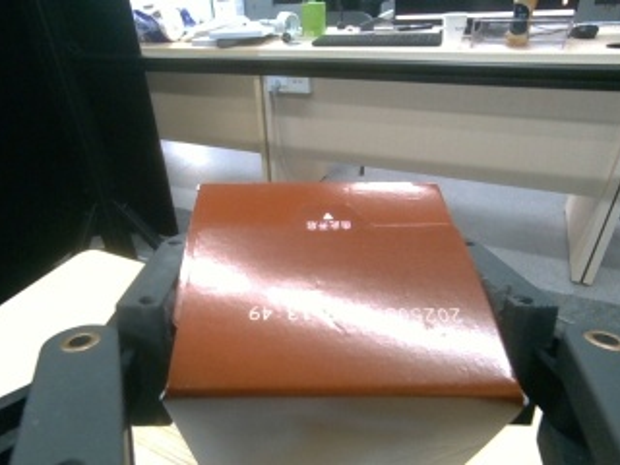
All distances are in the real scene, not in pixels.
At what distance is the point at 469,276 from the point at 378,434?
0.108 ft

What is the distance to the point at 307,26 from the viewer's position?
1.610m

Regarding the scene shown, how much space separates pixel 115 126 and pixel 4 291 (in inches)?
24.22

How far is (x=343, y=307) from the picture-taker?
0.074 meters

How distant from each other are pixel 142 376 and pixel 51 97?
1.484m

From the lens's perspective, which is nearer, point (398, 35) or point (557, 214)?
point (398, 35)

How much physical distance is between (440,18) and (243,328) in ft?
5.844

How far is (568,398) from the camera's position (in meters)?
0.068

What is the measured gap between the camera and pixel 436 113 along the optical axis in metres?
1.442

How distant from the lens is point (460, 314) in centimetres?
7.5

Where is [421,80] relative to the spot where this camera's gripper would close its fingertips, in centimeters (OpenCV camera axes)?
(23.3, -32.8, 79.6)

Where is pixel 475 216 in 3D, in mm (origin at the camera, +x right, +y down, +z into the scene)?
(741, -74, 1954)

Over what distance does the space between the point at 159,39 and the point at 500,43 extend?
1.284 m

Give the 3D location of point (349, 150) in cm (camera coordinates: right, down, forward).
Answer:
(15.0, -31.7, 164.2)

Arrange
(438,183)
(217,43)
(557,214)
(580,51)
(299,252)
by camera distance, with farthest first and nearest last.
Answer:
(438,183)
(557,214)
(217,43)
(580,51)
(299,252)

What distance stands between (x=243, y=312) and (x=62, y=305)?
21.67 inches

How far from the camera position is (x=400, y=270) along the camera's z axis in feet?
0.265

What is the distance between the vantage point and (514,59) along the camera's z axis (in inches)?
39.73

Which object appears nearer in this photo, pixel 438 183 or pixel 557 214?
pixel 557 214

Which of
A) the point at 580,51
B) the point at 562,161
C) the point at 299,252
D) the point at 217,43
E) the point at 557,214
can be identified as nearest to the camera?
the point at 299,252

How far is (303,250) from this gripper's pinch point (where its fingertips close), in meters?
0.030

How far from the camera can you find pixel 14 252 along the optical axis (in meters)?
1.217

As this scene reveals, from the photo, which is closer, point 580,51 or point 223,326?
point 223,326

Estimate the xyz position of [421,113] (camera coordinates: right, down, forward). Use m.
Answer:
(0.375, -0.405, 1.463)

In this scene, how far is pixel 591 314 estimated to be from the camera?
4.654ft

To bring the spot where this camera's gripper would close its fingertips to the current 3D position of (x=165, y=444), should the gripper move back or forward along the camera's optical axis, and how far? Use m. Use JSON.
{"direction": "forward", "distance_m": 0.249}

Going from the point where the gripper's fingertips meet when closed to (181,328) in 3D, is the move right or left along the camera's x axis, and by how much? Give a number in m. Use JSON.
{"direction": "left", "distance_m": 0.022}
